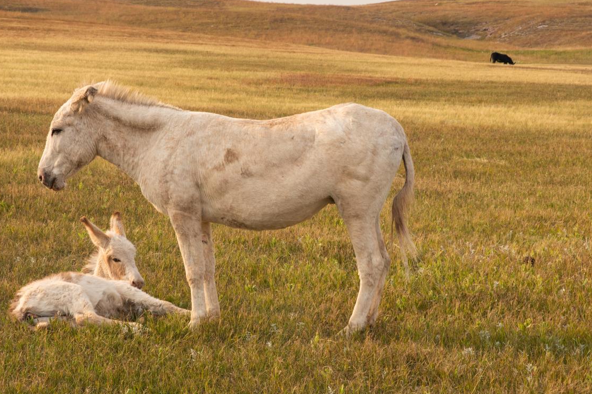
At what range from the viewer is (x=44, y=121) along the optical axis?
64.7 feet

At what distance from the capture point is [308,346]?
610 cm

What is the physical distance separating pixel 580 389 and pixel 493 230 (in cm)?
567

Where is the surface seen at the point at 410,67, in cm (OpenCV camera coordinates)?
(892, -1015, 5246)

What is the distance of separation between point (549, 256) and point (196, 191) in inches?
206

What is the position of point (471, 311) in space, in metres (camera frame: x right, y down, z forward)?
(1.90, 1.23, 7.44)

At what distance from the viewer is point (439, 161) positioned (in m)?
17.2

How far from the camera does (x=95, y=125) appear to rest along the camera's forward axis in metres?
6.94

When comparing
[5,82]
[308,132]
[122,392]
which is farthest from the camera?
[5,82]

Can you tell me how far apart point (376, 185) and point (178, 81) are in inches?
1144

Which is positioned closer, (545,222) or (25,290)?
(25,290)

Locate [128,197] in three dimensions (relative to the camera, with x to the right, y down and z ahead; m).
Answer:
(-3.01, 0.02, 11.81)

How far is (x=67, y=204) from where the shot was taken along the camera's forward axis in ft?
36.2

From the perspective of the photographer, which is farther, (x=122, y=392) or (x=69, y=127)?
(x=69, y=127)

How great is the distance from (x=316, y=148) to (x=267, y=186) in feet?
1.90

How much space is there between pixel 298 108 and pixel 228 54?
95.7 feet

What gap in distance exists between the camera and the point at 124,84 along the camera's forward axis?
104ft

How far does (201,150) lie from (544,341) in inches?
148

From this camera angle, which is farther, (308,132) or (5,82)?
(5,82)

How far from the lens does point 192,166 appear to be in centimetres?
657

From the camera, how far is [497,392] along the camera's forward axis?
5.39 m

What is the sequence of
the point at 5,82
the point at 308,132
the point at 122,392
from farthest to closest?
the point at 5,82 > the point at 308,132 > the point at 122,392

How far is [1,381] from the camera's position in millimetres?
5019
